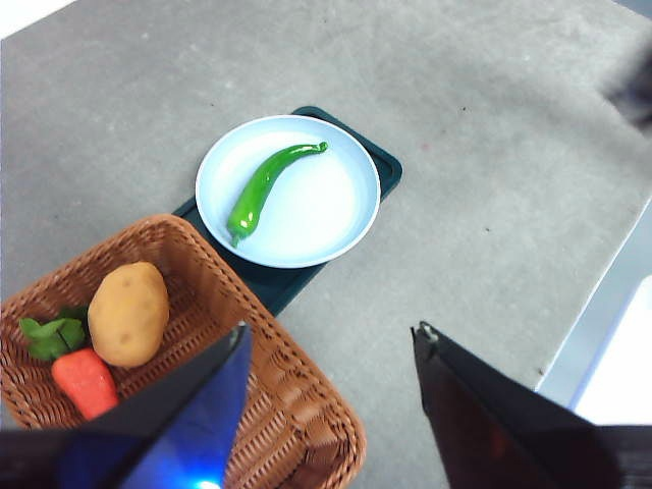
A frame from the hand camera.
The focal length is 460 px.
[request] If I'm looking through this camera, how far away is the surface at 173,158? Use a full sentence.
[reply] From the lens, the surface at 173,158 is about 54.0 cm away.
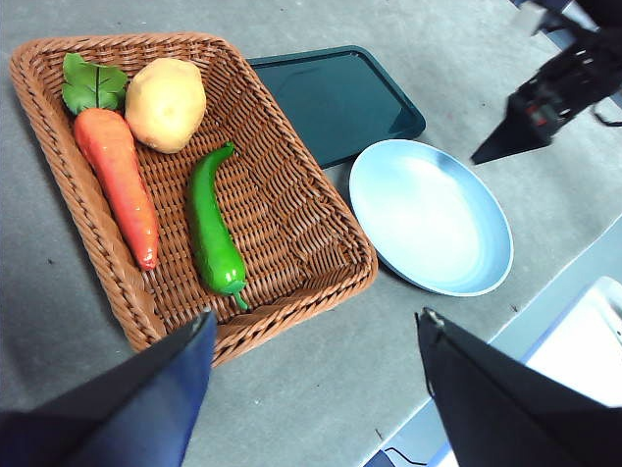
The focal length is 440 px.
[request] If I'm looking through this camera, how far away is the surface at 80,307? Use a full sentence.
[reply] From the lens, the surface at 80,307 is about 31.5 cm away.
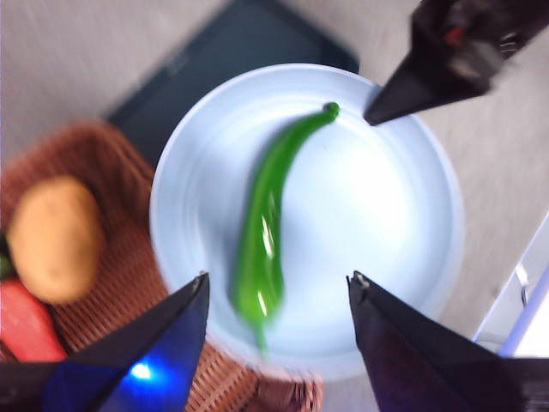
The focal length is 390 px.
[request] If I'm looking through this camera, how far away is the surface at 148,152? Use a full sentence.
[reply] From the lens, the surface at 148,152 is about 37.5 cm away.
